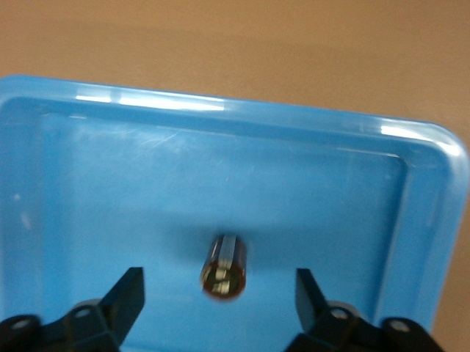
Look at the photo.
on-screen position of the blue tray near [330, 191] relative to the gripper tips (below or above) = above
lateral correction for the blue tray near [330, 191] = right
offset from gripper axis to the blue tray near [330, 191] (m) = right 0.081 and up 0.049
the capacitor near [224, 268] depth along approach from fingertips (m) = 0.014
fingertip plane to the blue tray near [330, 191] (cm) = 5.4
